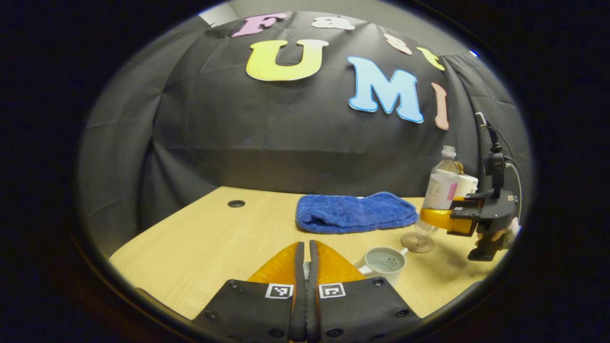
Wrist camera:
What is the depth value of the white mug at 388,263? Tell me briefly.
17.1cm.
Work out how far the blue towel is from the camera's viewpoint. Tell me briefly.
Its depth is about 35.9cm.
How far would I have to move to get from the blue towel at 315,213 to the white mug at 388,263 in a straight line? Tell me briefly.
About 21.9cm apart.
